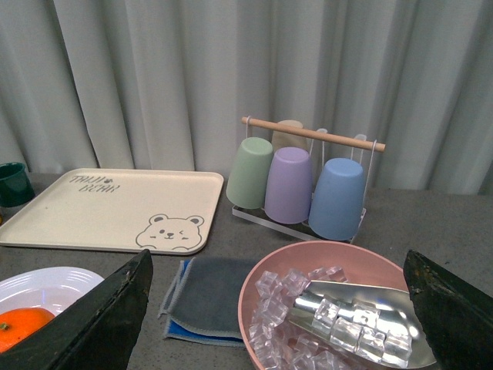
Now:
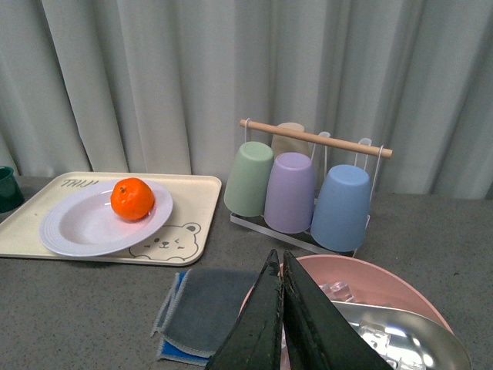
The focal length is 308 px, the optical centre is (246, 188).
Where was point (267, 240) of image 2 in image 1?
[267, 231]
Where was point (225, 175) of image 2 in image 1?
[227, 170]
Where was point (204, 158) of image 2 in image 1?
[207, 155]
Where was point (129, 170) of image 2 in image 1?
[134, 167]
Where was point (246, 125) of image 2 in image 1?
[248, 122]
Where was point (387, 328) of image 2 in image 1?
[377, 305]
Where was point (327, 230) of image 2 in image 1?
[324, 220]
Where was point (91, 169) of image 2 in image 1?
[98, 166]
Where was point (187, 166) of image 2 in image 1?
[191, 161]
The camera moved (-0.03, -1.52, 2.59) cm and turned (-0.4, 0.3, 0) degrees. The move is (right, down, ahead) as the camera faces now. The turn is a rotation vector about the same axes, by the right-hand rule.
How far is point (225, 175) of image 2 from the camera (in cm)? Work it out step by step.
Match in image 1: (227, 170)
Lens distortion: small
Corrected for the turn = (227, 170) rotated by (0.4, -0.3, 0) degrees = (225, 168)
Parallax in y = 168 − 175 = -7 px, too small to triangulate
Depth ≈ 69.2 cm
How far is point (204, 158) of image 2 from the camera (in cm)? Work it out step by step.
Match in image 1: (207, 155)
Lens distortion: small
Corrected for the turn = (207, 155) rotated by (0.4, -0.3, 0) degrees = (205, 153)
Parallax in y = 153 − 158 = -5 px, too small to triangulate
Depth ≈ 68.0 cm
